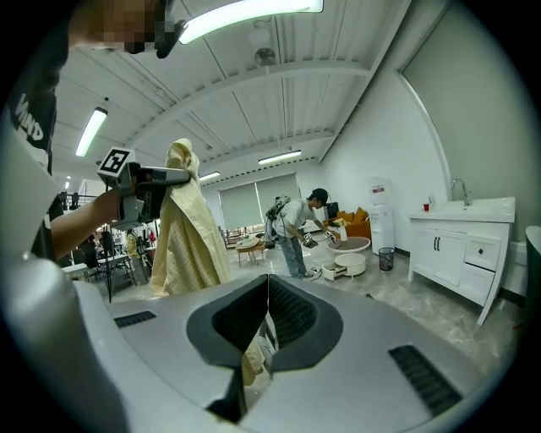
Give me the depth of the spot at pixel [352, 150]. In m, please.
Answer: Approx. 2.40 m.
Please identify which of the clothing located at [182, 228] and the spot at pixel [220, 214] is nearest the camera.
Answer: The clothing located at [182, 228].
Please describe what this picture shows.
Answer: The picture shows a bright indoor room seen from a gripper-mounted camera, with another gripper holding up a piece of fabric on the left, a person bending over in the background, and a sink cabinet on the right.
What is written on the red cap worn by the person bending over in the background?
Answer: The cap worn by the person bending over is black rather than red, and no writing is legible on it.
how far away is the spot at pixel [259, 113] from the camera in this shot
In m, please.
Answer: Approx. 1.97 m.
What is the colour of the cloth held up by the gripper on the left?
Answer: Pale yellow
